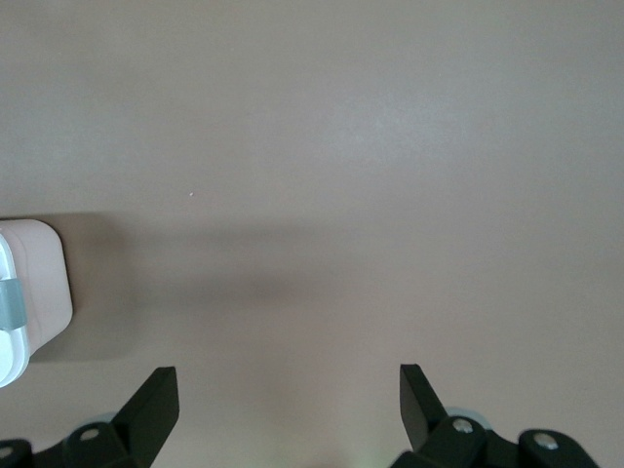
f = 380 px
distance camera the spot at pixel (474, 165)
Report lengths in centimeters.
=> about 57.4 cm
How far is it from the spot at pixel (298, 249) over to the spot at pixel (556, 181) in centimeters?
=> about 41.1 cm
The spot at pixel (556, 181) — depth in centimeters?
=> about 57.4 cm
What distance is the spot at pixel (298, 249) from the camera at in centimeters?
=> about 60.9 cm
